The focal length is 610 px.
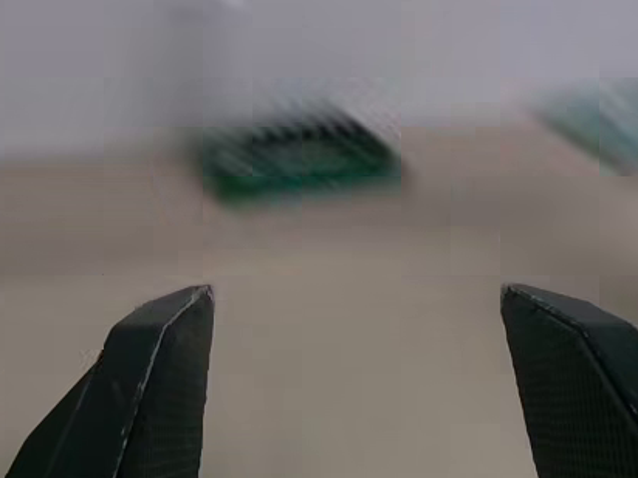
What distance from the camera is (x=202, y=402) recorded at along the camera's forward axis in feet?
0.301

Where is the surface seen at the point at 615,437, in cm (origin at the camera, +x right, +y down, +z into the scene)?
(3.3, 2.2, 6.7)

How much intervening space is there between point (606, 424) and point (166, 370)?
0.168 ft

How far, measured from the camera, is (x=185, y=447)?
3.14 inches

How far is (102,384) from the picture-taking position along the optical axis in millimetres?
67

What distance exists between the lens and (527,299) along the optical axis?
95 mm

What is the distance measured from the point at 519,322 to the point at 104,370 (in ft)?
0.210

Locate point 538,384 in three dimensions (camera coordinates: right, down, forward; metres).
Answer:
(0.033, 0.022, 0.092)

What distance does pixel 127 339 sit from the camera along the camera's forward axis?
0.241ft

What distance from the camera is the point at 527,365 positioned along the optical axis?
9.6 centimetres

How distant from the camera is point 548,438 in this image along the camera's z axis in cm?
8.8

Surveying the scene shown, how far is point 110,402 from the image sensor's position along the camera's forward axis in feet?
0.212

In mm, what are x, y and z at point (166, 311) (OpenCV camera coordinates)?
(-21, 10, 82)

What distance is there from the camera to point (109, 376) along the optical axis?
0.068 meters
